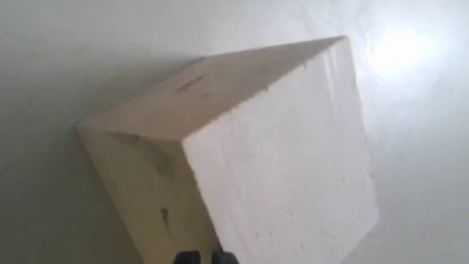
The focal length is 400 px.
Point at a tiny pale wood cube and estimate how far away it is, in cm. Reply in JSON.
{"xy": [238, 156], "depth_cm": 11.8}
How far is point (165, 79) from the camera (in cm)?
19.0
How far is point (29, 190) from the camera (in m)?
0.16
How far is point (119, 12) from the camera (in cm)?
17.2
